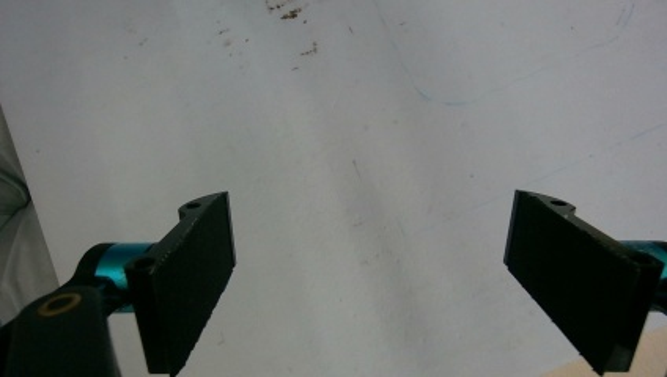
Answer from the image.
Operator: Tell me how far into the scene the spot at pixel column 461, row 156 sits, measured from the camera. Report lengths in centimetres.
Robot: 24.7 cm.
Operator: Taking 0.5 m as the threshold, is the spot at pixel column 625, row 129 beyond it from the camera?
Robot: No.
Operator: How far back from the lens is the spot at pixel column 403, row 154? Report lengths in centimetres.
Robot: 25.0 cm.
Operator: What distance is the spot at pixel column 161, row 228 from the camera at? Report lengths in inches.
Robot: 10.0 in.
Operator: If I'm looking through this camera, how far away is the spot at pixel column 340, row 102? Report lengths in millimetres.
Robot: 255 mm.
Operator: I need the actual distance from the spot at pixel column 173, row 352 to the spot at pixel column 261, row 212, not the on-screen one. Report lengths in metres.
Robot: 0.184 m.
